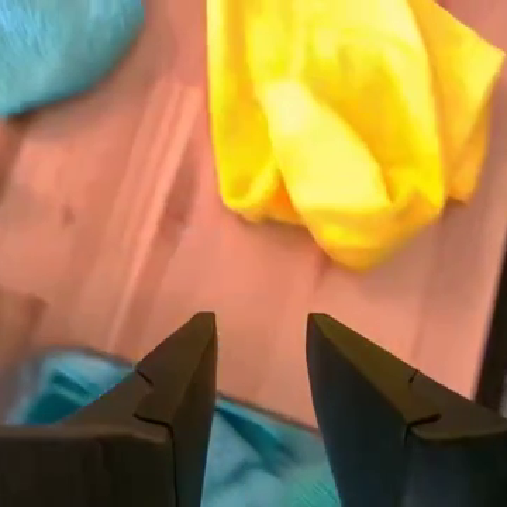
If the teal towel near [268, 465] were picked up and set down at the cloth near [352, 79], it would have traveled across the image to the right.
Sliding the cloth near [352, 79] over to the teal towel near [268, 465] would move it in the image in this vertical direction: down.
